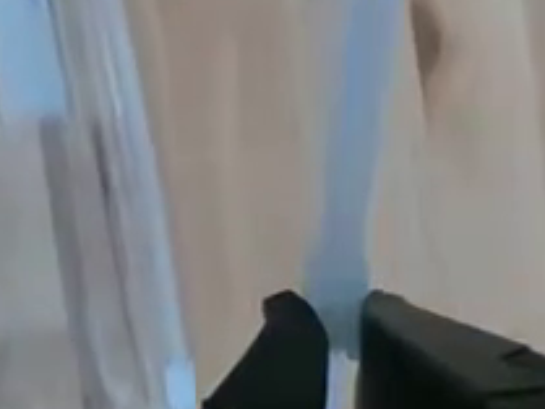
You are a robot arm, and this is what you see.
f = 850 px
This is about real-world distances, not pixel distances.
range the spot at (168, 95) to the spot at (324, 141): 6 cm.
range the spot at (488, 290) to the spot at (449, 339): 23 cm.
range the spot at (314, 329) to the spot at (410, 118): 21 cm.
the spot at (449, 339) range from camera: 8 cm.
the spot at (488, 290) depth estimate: 31 cm.
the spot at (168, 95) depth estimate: 28 cm.
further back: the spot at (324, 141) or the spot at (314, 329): The spot at (324, 141).
